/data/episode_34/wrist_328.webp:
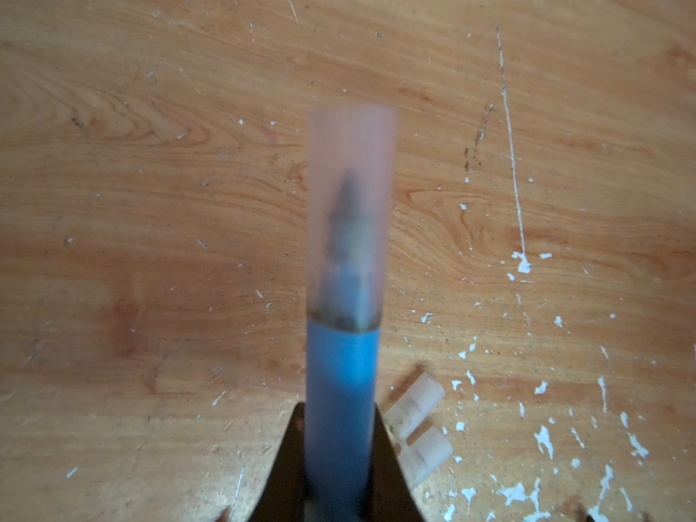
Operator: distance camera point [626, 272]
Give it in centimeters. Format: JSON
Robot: {"value_cm": 24.1}
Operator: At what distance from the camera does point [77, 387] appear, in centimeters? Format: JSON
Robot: {"value_cm": 13.1}
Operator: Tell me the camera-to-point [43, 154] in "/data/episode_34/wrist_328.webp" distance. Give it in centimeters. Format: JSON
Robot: {"value_cm": 13.6}
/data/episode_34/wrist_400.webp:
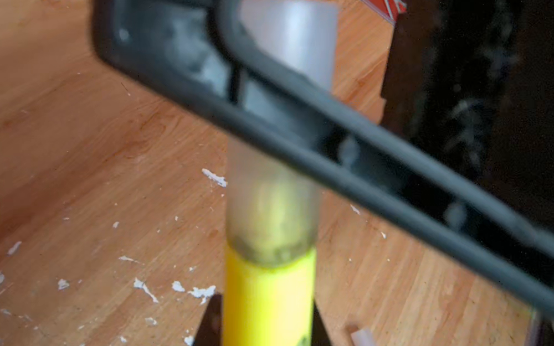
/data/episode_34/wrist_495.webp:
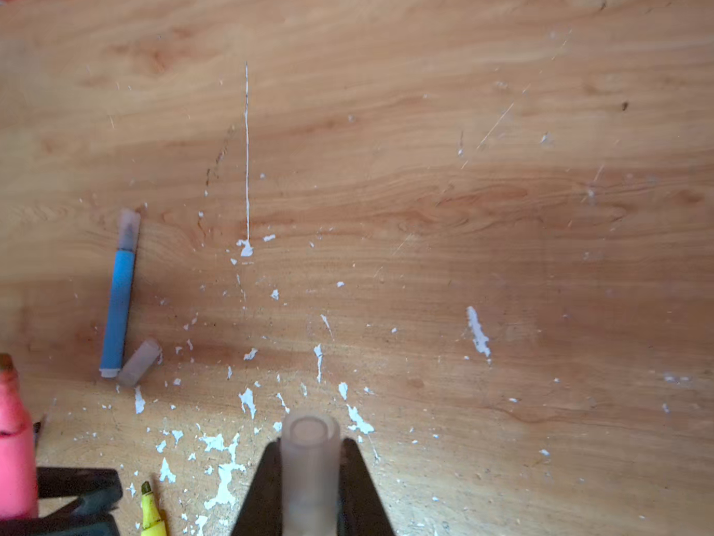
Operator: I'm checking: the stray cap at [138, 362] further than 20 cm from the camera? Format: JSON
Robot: {"value": true}
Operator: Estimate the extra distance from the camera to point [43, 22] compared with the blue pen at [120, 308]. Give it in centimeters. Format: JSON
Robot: {"value_cm": 13.9}
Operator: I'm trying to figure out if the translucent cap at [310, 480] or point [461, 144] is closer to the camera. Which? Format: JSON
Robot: {"value": "translucent cap at [310, 480]"}
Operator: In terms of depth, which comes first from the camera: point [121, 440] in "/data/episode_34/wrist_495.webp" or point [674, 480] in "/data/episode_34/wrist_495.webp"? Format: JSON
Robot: {"value": "point [674, 480] in \"/data/episode_34/wrist_495.webp\""}
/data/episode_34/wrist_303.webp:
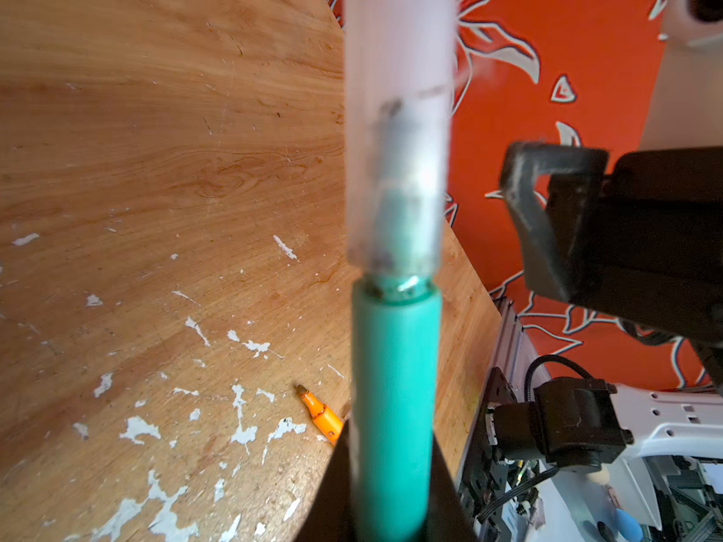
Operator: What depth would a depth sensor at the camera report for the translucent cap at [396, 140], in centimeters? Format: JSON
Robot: {"value_cm": 3.8}
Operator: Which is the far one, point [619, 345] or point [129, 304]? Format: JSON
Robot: {"value": "point [619, 345]"}
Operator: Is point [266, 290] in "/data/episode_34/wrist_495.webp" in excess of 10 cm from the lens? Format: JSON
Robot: {"value": true}
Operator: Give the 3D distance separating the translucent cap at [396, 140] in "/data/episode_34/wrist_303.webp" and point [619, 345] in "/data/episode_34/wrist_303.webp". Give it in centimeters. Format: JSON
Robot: {"value_cm": 76.2}
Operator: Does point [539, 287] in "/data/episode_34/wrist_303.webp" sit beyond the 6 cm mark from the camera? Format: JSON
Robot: {"value": true}
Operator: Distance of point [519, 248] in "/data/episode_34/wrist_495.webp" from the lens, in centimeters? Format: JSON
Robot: {"value_cm": 23.4}
